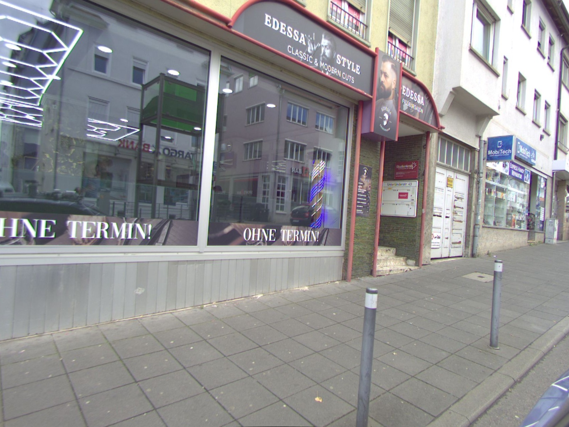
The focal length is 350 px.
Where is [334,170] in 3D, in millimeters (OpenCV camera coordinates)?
(948, -778, 6714)

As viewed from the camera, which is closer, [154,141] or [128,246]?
[128,246]

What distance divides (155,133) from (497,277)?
9540mm

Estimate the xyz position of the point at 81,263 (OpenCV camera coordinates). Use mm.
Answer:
(-2108, 503, 3643)

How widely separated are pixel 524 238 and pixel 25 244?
1520 cm

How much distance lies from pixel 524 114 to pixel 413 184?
25.5ft

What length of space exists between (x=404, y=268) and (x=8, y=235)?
6774mm

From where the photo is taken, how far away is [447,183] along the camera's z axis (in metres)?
9.30

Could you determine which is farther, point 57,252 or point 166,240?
point 166,240

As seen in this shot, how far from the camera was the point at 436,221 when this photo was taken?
8.96 meters

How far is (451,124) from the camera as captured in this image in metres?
8.90

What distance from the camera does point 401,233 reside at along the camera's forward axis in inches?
333

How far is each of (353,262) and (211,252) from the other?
292 centimetres

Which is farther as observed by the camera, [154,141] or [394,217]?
[154,141]

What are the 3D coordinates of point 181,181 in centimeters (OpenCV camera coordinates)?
(-370, -110, 1257)

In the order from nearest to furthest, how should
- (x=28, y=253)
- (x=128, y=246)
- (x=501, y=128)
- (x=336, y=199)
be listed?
(x=28, y=253), (x=128, y=246), (x=336, y=199), (x=501, y=128)

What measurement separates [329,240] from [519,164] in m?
10.3

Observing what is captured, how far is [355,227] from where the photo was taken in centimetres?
649

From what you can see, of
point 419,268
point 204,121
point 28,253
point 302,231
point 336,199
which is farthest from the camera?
point 419,268

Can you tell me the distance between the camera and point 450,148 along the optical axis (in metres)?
10.5

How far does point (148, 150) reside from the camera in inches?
576

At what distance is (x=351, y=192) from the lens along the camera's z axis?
6.44 metres

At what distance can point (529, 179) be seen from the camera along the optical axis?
44.8 ft
